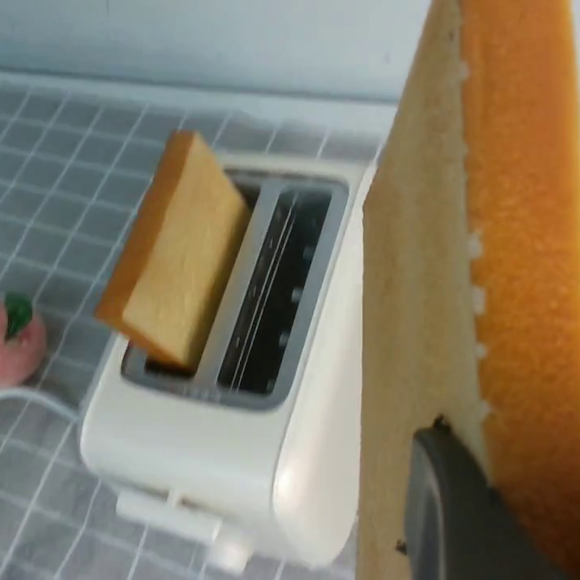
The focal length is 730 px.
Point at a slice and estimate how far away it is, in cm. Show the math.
Location: (165, 288)
Edges: (142, 347), (220, 165)
Apparent span = sqrt((220 - 142)^2 + (347 - 165)^2) = 198 px
Real span: about 10.5 cm
Depth = focal length * real span / apparent span = 730 * 10.5 / 198 = 38.7 cm
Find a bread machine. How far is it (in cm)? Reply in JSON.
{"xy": [222, 445], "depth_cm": 34.5}
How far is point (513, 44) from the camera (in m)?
0.10
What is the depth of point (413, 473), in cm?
10.7
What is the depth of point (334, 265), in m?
0.37
